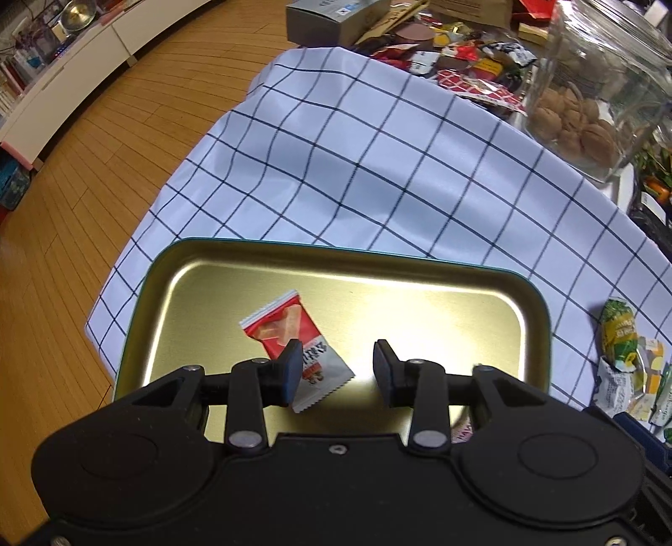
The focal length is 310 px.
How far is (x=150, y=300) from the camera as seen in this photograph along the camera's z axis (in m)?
0.229

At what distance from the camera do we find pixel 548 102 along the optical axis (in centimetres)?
22.0

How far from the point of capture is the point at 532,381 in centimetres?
18.4

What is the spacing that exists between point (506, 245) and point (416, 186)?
0.086 metres

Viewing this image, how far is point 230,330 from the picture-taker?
23.1 cm

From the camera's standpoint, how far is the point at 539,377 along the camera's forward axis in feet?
0.580

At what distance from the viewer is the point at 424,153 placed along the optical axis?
0.227m

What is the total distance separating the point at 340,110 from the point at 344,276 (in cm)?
13.7

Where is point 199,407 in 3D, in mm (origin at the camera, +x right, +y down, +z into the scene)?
(-42, 40, 81)

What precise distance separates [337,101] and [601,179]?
27.7 centimetres

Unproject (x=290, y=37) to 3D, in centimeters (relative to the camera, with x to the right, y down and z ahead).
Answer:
(-6.1, -29.3, 30.4)

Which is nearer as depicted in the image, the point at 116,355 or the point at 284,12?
the point at 116,355

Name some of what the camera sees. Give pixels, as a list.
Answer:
- red snack packet (289, 332)

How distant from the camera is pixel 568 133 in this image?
224 mm

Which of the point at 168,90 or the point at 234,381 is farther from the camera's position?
the point at 168,90

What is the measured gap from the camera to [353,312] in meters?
0.228

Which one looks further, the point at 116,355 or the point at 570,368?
the point at 116,355

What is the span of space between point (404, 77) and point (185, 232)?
0.244 m
